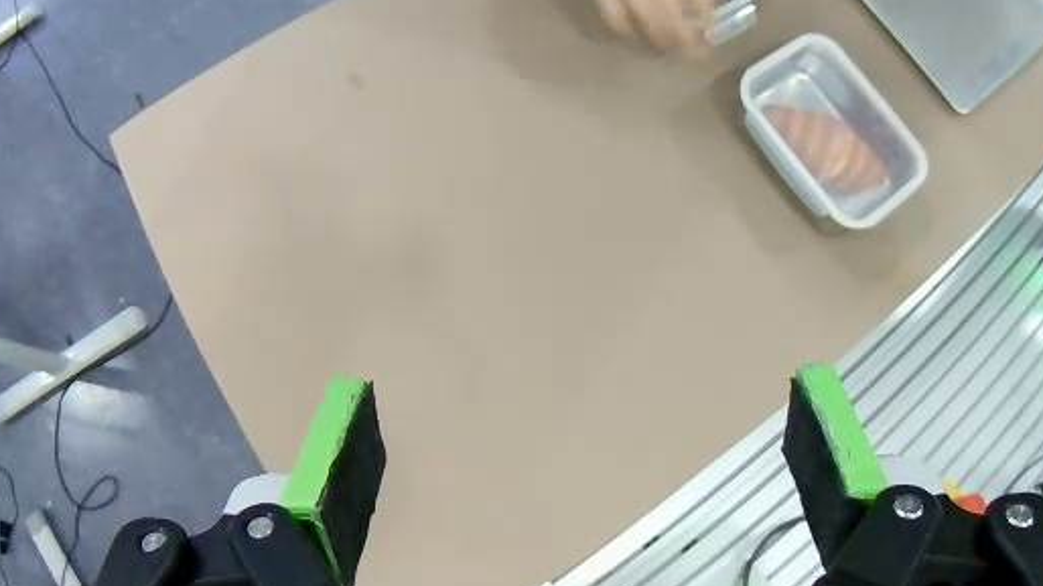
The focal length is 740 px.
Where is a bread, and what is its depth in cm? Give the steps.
Location: (824, 144)
Edges: (787, 107), (869, 189)
Apparent size = √((869 - 787)² + (189 - 107)²) = 116 px
True size ≈ 11.9 cm
Distance = focal length · true size / apparent size = 740 · 11.9 / 116 = 75.9 cm
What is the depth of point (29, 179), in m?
1.498
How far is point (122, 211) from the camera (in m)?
1.509
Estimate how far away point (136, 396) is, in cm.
138.4
